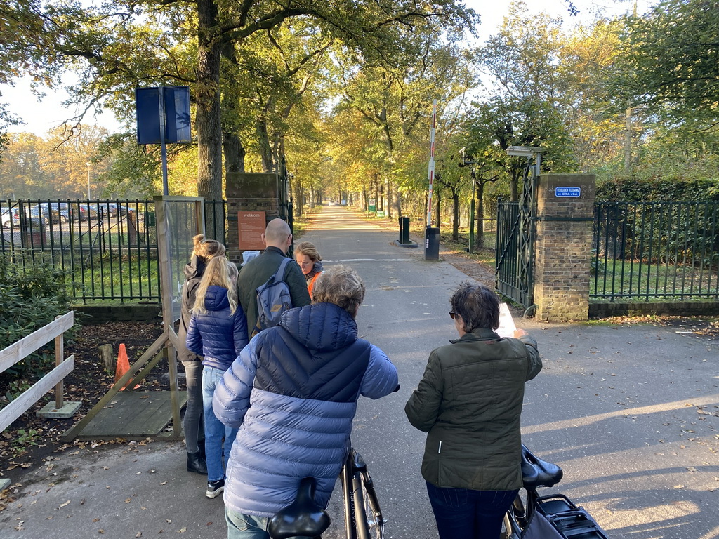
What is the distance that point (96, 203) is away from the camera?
27.6 feet

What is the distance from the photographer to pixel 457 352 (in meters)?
2.36

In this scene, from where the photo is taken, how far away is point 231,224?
332 inches

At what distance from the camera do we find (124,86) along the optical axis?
534 inches

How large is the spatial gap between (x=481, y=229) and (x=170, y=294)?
1766 cm

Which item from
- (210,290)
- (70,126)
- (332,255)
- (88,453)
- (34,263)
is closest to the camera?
(210,290)

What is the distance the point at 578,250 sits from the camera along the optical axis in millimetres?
8836

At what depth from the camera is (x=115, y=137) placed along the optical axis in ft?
59.2

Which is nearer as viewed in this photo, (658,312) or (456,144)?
(658,312)

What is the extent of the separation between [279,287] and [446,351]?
1716mm

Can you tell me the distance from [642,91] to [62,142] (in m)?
15.4

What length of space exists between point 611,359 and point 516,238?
3.71 m

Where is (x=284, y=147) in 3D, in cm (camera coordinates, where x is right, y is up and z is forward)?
(-488, 795, 3375)

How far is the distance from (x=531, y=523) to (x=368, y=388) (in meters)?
1.04

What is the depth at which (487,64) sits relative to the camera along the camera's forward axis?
27828 mm

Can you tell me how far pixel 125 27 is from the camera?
524 inches

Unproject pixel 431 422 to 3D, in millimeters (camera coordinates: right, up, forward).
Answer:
(340, -725, 2445)

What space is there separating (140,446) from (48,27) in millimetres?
8465

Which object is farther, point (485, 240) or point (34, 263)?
point (485, 240)

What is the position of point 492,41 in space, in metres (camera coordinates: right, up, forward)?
(7.09, 12.14, 27.56)

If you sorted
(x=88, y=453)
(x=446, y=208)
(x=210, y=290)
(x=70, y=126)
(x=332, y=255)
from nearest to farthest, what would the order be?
(x=210, y=290) < (x=88, y=453) < (x=70, y=126) < (x=332, y=255) < (x=446, y=208)

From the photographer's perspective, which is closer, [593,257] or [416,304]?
[416,304]

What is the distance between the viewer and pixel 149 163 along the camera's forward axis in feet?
63.3
